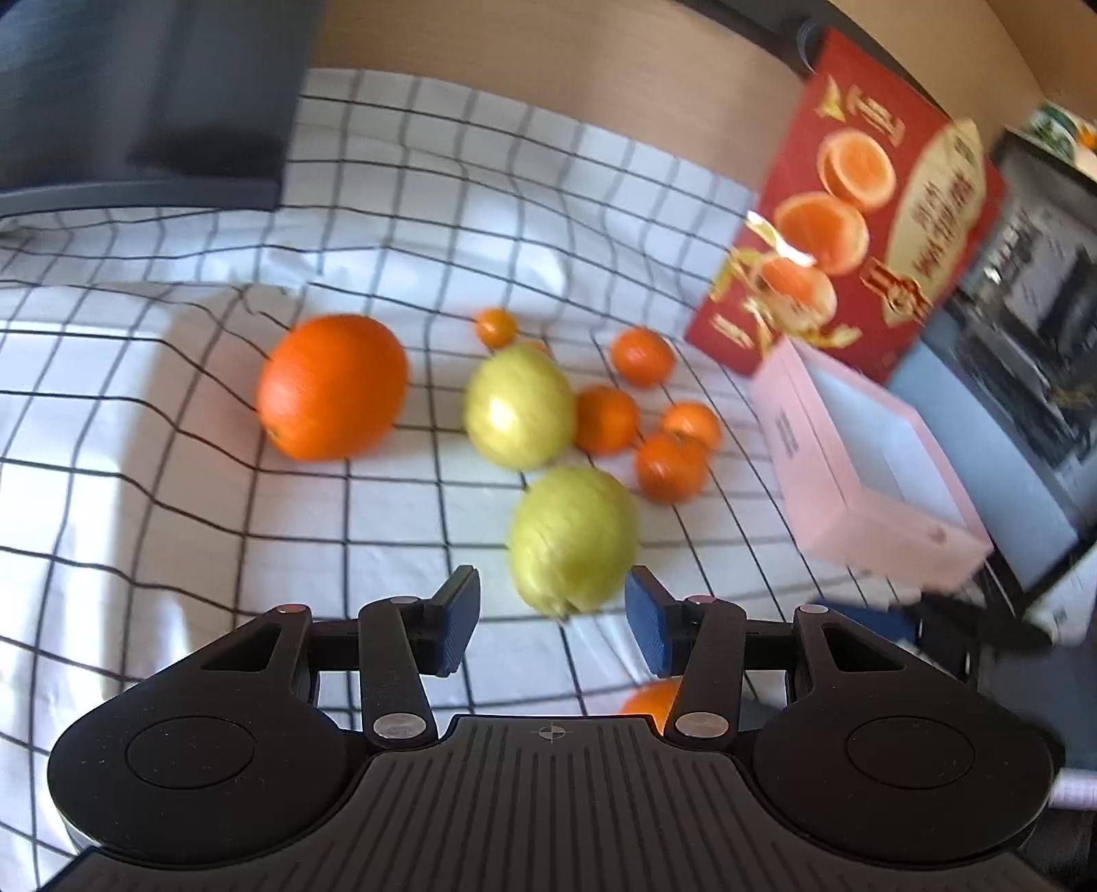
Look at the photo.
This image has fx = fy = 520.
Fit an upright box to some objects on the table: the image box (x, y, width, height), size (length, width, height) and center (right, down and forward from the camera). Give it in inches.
- green pomelo: [507, 467, 131, 151]; [2.1, 2.0, 2.2]; [0.2, 1.9, 8.6] in

